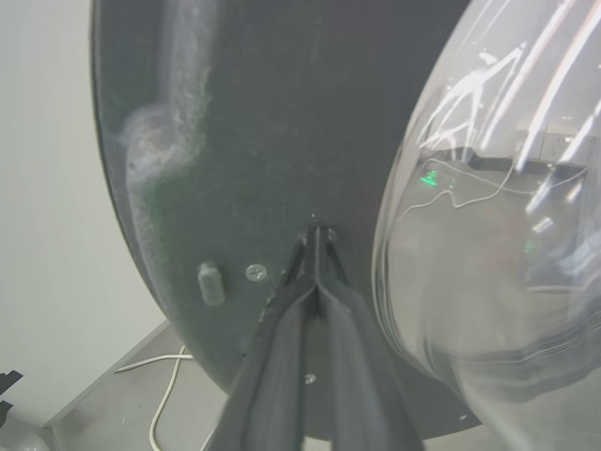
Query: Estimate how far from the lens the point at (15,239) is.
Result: Somewhere near 502 mm.
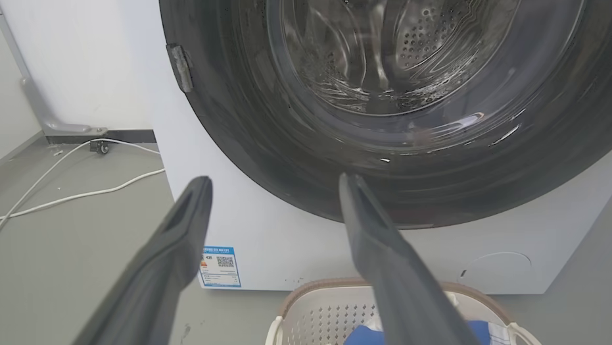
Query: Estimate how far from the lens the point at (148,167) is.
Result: Somewhere near 966 mm.
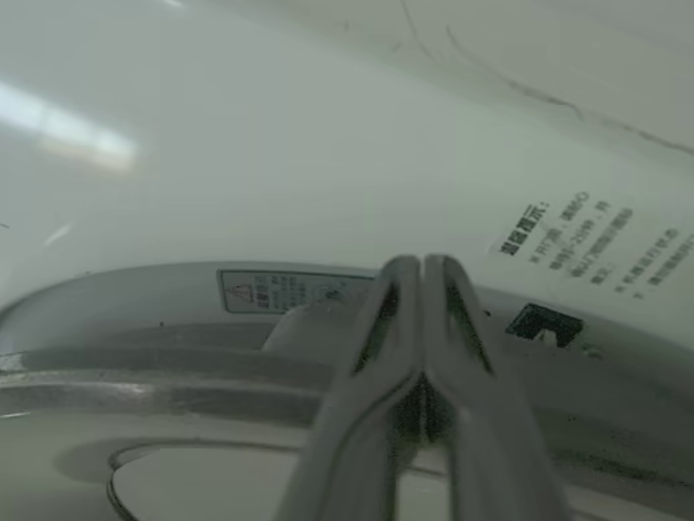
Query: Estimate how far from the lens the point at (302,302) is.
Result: Somewhere near 207 mm.
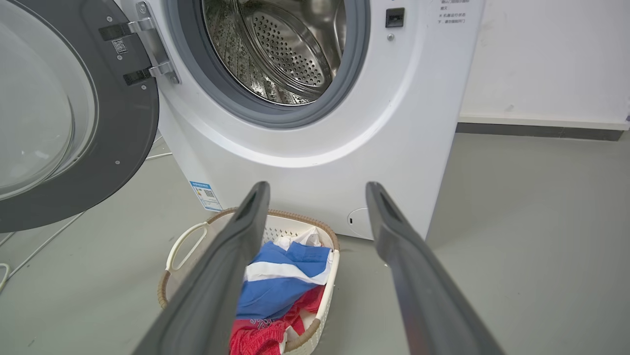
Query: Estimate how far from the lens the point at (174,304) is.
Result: Somewhere near 60 mm.
